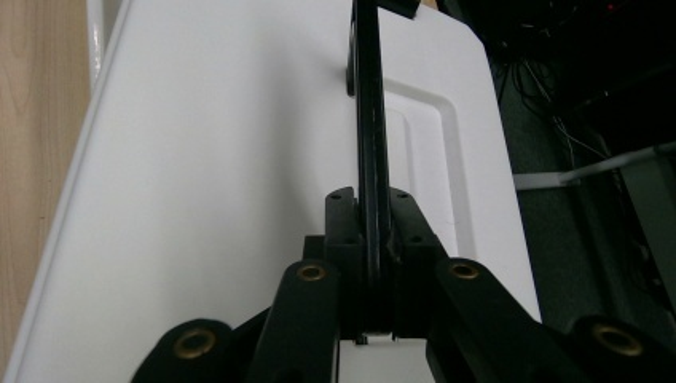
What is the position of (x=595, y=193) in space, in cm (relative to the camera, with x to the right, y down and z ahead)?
(118.8, 1.3, 158.4)

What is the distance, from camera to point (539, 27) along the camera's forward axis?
56.29 inches

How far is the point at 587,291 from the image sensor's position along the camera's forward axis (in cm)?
139.6

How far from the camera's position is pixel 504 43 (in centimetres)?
141.2

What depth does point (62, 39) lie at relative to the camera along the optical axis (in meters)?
0.29

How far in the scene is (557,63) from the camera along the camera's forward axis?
170.7 cm

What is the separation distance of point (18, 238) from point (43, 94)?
11.4cm

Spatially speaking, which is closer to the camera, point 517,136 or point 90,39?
point 90,39

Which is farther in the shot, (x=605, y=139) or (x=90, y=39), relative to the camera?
(x=605, y=139)

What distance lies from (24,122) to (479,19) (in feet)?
5.21

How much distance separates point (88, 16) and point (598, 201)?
6.310 ft

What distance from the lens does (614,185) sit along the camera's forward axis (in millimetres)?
1651

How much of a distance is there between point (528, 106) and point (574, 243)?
0.62 meters

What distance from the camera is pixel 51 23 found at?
0.951 ft

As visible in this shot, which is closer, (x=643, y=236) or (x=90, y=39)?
(x=90, y=39)

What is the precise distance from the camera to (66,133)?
27.4cm

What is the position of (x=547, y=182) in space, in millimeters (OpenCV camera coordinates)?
(870, -35, 1427)
